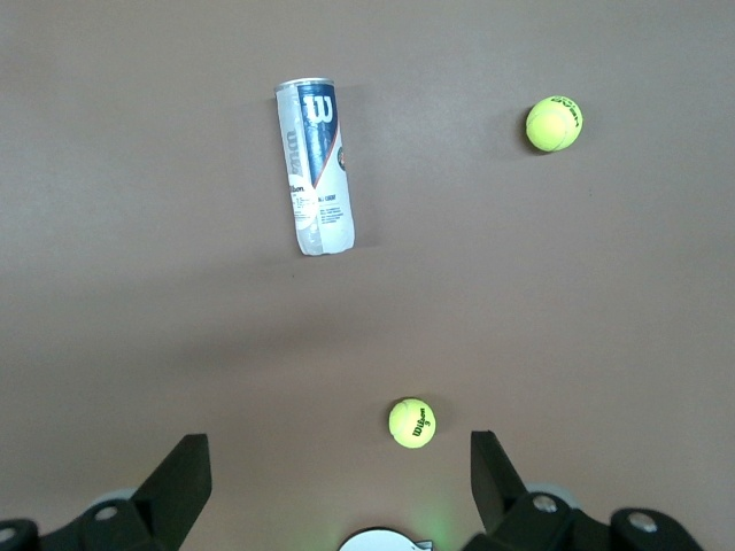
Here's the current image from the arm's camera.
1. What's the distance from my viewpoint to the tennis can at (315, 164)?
About 20.8 inches.
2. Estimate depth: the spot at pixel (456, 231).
About 24.4 inches.
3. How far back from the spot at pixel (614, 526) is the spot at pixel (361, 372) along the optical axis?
About 22.5 inches.
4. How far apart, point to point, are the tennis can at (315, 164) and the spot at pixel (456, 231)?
About 8.6 inches.
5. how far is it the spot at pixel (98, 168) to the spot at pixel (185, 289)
About 7.8 inches.
